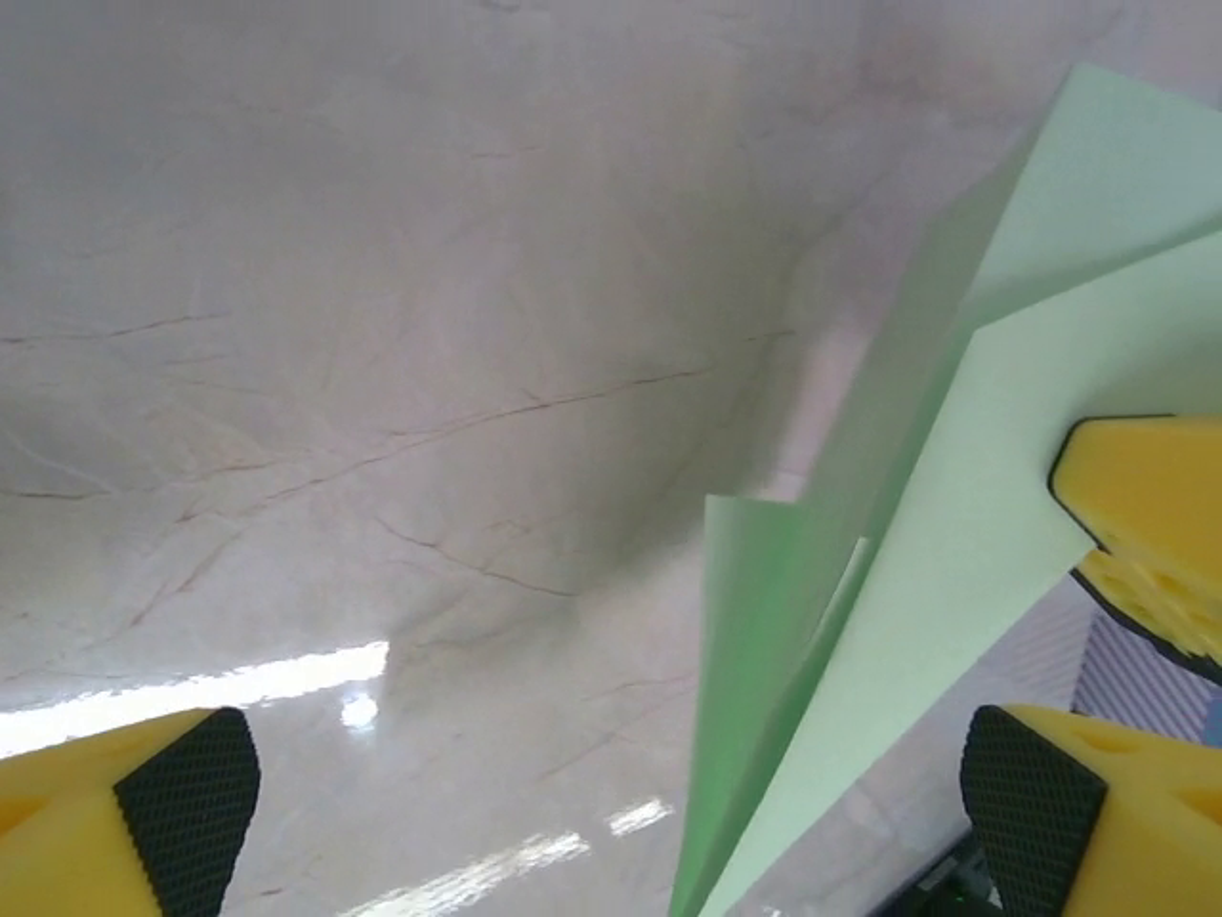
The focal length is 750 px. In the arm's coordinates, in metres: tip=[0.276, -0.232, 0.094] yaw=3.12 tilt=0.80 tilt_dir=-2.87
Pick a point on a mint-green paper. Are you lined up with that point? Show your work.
Mint-green paper: pixel (1114, 182)
Spot straight below the gripper: (332, 577)
Offset right in the picture ≈ 0.114 m
Offset up in the picture ≈ 0.072 m
Picture right, in the arm's axes = (cos(yaw), sin(yaw)) = (cos(3.12), sin(3.12)) = (-1.000, 0.022)
Picture up, in the arm's axes = (-sin(yaw), cos(yaw)) = (-0.022, -1.000)
Move = offset right × picture right + offset up × picture up = 0.114 × (-1.000, 0.022) + 0.072 × (-0.022, -1.000) = (-0.116, -0.069) m
New position = tip + move = (0.276, -0.232) + (-0.116, -0.069) = (0.160, -0.301) m
Length of the move = √((-0.116)² + (-0.069)²) = 0.135 m
Lined up (within 0.02 m)? 0.135 ≥ 0.02, so no
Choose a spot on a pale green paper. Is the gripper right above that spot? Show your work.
Pale green paper: pixel (978, 543)
Spot straight below the gripper: (332, 577)
Offset right in the picture ≈ 0.086 m
Offset up in the picture ≈ 0.007 m
Picture right, in the arm's axes = (cos(yaw), sin(yaw)) = (cos(3.12), sin(3.12)) = (-1.000, 0.022)
Picture up, in the arm's axes = (-sin(yaw), cos(yaw)) = (-0.022, -1.000)
Move = offset right × picture right + offset up × picture up = 0.086 × (-1.000, 0.022) + 0.007 × (-0.022, -1.000) = (-0.086, -0.005) m
New position = tip + move = (0.276, -0.232) + (-0.086, -0.005) = (0.190, -0.237) m
Length of the move = √((-0.086)² + (-0.005)²) = 0.086 m
Lined up (within 0.02 m)? 0.086 ≥ 0.02, so no
